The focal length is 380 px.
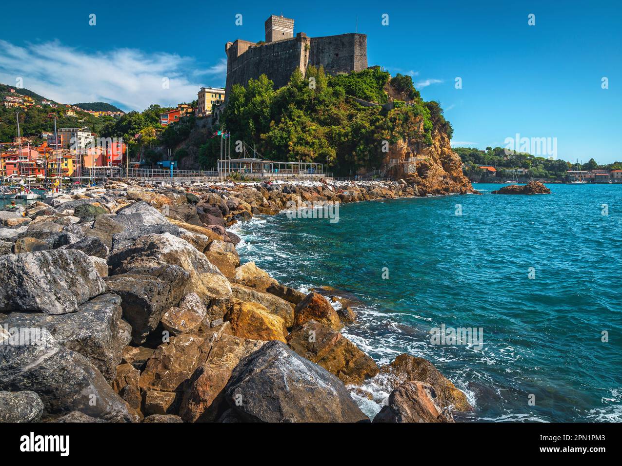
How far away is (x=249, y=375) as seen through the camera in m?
4.51

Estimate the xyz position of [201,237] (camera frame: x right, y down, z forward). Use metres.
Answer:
(-3.46, 0.13, 12.01)

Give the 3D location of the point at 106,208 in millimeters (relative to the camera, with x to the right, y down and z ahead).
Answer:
(-9538, -1151, 17701)

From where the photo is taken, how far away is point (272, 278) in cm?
1242

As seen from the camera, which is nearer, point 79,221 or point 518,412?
point 518,412

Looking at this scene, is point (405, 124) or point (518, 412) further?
point (405, 124)

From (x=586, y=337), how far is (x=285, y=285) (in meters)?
8.13

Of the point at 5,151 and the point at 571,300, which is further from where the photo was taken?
the point at 5,151

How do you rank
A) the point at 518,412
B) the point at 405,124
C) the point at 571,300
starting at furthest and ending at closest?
1. the point at 405,124
2. the point at 571,300
3. the point at 518,412

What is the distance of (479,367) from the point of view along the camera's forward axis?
7953mm

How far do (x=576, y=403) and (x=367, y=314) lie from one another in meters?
5.07

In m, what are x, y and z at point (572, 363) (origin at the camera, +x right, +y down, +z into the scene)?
(5.75, 2.88, 8.29)

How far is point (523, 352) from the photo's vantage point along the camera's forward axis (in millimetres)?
8727

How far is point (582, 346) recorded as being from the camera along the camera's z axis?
9173 millimetres

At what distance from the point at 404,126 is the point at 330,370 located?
182ft

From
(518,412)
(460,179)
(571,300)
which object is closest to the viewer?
(518,412)

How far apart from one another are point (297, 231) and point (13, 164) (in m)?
63.4

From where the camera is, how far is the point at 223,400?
4814mm

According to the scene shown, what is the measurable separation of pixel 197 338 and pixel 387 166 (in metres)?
56.2

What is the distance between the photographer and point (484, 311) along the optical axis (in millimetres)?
11359

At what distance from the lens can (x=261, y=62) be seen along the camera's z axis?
71.2m

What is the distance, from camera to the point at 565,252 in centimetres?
2037
